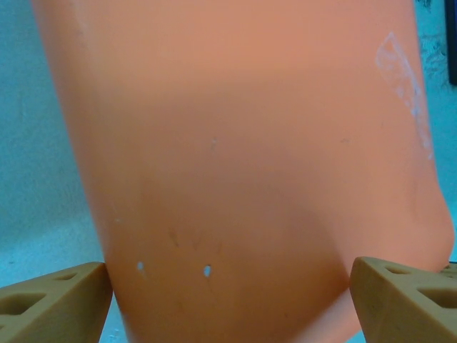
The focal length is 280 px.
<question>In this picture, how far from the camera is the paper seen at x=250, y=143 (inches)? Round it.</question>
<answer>The depth is 4 inches.</answer>
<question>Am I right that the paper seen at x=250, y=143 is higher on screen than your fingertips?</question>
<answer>Yes.</answer>
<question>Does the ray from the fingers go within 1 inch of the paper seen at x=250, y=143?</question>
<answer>no</answer>
